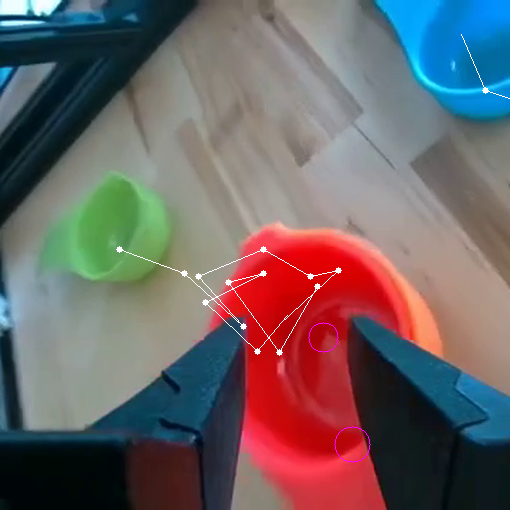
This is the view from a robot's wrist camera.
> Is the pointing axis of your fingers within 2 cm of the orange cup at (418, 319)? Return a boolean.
false
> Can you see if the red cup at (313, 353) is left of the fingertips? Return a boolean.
false
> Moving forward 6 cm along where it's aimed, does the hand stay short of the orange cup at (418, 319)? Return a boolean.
false
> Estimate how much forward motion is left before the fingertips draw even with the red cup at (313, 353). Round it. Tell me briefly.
The red cup at (313, 353): 7 cm.
